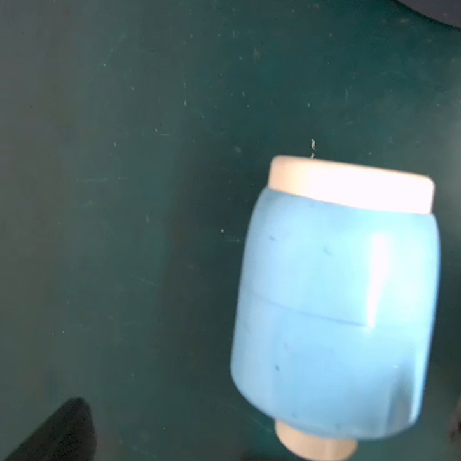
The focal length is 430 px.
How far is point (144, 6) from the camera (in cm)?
20.2
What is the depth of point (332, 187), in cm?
11.3
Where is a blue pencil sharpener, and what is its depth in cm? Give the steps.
Location: (339, 280)
Edge pixels: (238, 300), (433, 325)
Apparent span = √((433 - 238)² + (325 - 300)²) = 197 px
True span ≈ 5.4 cm
Distance = focal length · true span / apparent span = 430 · 5.4 / 197 = 11.8 cm
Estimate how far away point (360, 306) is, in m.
0.11
